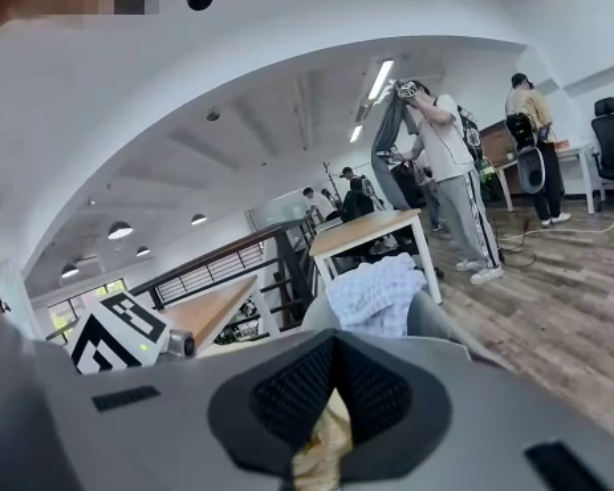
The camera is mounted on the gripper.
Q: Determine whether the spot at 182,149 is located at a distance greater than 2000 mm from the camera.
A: yes
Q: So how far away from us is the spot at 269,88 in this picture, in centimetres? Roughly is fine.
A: The depth is 285 cm.
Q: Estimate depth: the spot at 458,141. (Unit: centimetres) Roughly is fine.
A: It's about 106 cm away.
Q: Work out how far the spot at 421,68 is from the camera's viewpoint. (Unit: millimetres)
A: The depth is 2417 mm.
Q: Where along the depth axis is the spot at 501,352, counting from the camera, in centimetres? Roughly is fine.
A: 64 cm.
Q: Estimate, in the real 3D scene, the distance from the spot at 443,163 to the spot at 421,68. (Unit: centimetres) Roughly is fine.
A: I'd say 300 cm.
